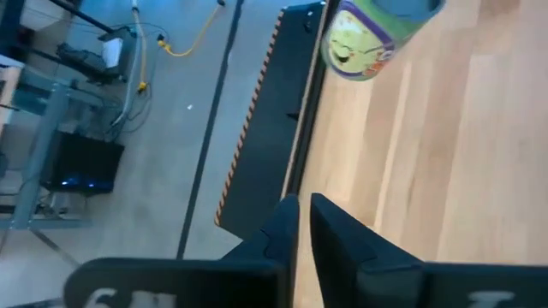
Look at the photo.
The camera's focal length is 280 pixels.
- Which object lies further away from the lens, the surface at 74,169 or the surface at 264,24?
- The more distant is the surface at 74,169.
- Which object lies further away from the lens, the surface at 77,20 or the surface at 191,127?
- The more distant is the surface at 77,20.
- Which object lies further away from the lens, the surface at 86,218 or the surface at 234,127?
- The more distant is the surface at 86,218.
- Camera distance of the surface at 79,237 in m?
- The depth is 2.72 m.
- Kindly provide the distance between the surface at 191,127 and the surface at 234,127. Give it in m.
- About 0.45 m, straight-line.
